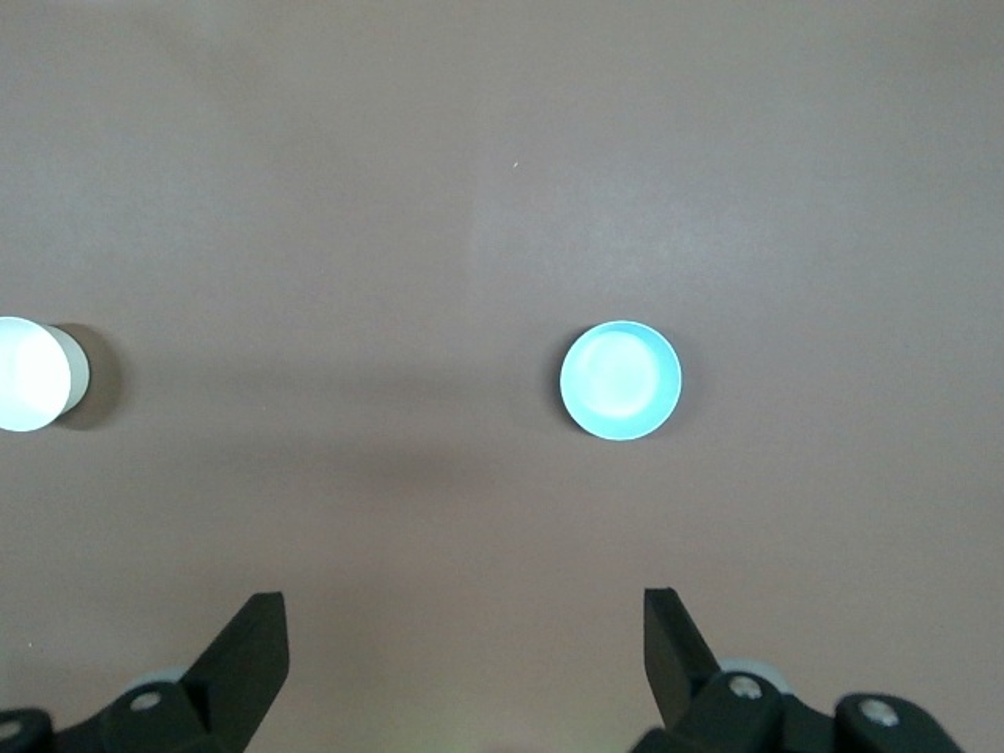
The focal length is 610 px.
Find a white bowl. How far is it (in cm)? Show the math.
Location: (24, 375)
Endpoints: (45, 325), (45, 425)
Apparent size = 425 - 325 = 100 px
Physical size ≈ 10.2 cm
Distance = focal length · physical size / apparent size = 610 · 10.2 / 100 = 62.2 cm
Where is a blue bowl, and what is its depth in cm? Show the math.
Location: (623, 381)
Endpoints: (559, 380), (681, 380)
Apparent size = 681 - 559 = 122 px
Physical size ≈ 12.3 cm
Distance = focal length · physical size / apparent size = 610 · 12.3 / 122 = 61.5 cm
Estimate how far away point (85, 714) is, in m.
0.707
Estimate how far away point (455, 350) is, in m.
0.641
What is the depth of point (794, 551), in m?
0.656
